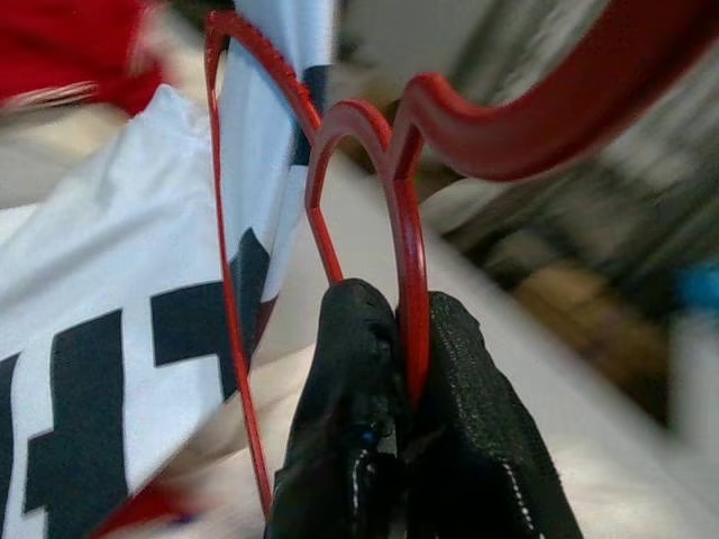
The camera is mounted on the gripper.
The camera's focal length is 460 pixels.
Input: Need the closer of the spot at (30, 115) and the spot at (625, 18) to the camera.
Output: The spot at (625, 18)
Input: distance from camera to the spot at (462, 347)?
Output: Roughly 6.9 centimeters
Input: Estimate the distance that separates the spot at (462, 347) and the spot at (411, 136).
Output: Roughly 3.3 centimeters
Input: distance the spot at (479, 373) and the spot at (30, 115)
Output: Roughly 53.2 centimeters
